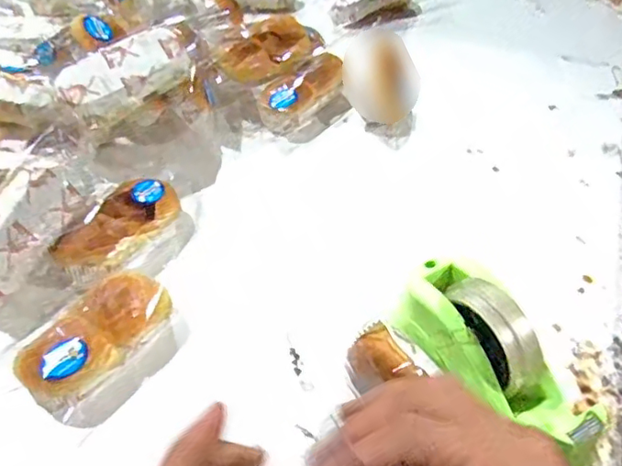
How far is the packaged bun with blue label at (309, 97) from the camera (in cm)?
77.7
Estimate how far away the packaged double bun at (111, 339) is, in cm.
51.5
